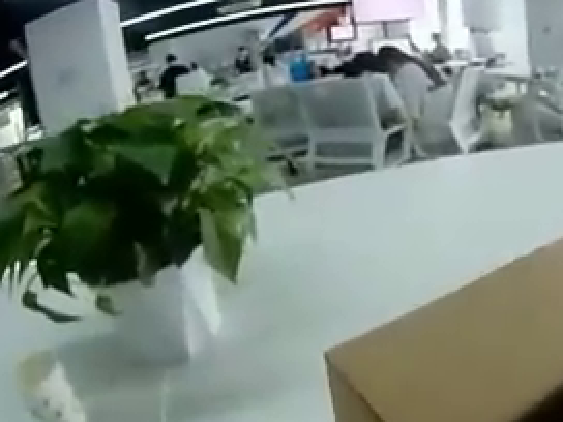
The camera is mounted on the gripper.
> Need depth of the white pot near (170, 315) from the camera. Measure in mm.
477
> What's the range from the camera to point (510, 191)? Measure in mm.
794
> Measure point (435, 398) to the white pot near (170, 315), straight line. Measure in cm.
43.9
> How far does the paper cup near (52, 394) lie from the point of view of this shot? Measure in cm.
39.4
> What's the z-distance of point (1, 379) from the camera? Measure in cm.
55.4
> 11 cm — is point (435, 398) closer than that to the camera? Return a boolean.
True
